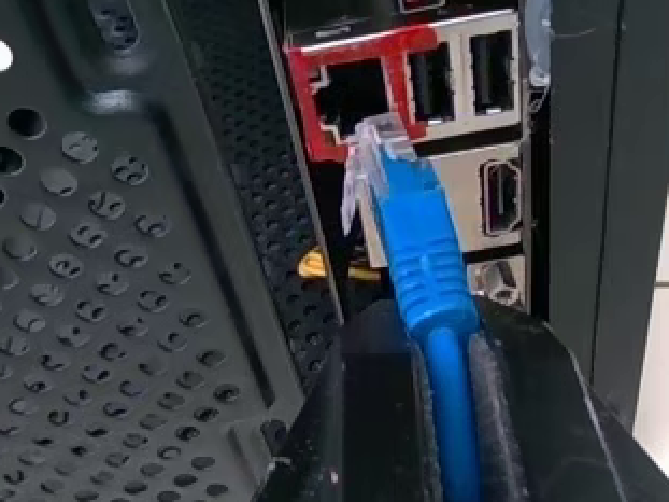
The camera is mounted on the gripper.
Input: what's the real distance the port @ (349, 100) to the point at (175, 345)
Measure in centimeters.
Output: 5.4 cm.
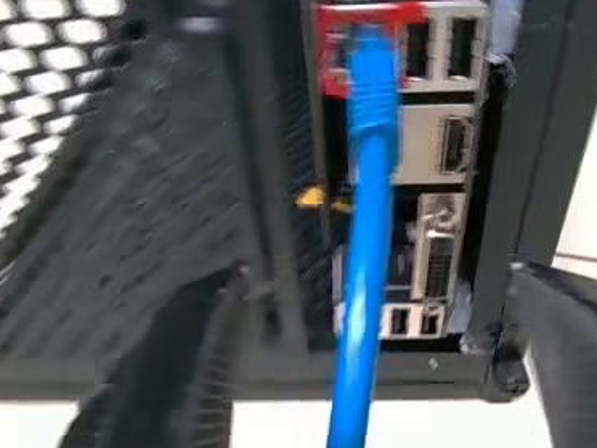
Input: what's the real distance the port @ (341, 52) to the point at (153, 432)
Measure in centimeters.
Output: 9.2 cm.
